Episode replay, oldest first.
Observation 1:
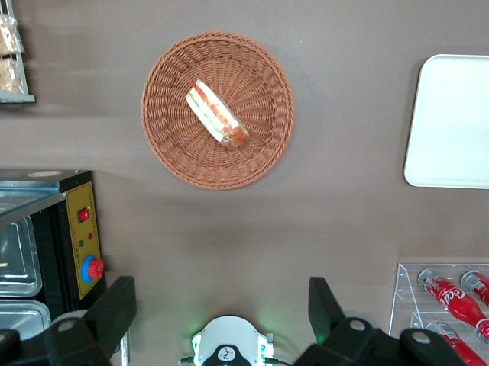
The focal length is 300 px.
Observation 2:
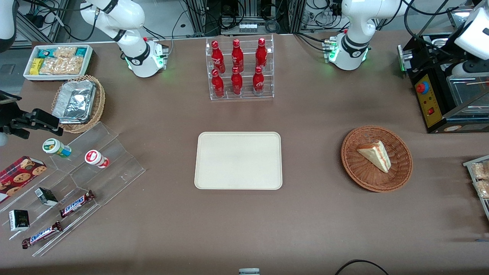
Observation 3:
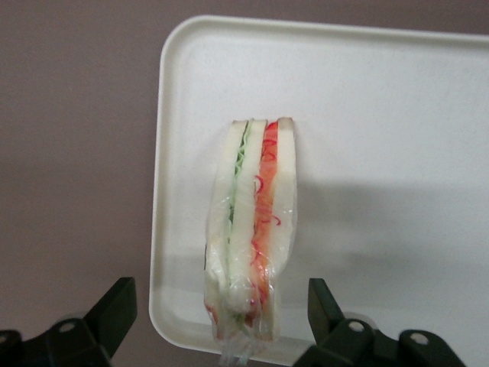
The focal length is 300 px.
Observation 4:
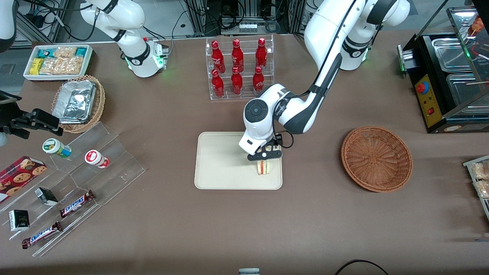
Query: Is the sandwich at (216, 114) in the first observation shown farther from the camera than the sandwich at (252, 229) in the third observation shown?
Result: Yes
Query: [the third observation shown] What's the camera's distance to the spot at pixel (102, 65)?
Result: 23 centimetres
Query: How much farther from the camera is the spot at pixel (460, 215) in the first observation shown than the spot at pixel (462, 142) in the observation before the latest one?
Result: 44 centimetres
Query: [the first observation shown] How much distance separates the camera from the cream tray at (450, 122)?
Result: 61 centimetres
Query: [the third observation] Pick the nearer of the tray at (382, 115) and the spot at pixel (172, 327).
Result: The tray at (382, 115)
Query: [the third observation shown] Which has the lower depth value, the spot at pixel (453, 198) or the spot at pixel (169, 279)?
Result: The spot at pixel (453, 198)
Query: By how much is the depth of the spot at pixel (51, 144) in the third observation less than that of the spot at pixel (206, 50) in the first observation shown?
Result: 31 centimetres
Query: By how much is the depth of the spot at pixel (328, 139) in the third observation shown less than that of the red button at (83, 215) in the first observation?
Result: 38 centimetres
